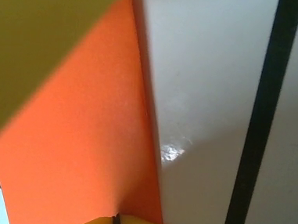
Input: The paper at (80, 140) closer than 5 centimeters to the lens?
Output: nope
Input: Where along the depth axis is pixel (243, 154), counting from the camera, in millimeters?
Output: 65 millimeters
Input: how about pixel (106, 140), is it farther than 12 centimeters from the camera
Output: nope
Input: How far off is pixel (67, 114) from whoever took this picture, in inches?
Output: 3.7 inches
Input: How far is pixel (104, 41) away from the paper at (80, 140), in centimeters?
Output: 3.3 centimeters
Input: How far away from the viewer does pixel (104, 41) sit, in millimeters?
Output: 78 millimeters
